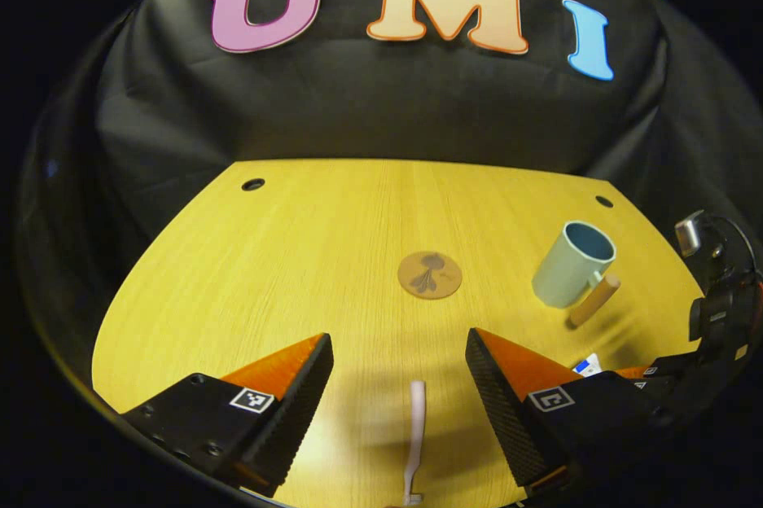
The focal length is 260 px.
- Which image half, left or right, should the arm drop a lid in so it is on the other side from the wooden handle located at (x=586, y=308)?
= left
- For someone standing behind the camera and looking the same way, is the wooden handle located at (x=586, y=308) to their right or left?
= right
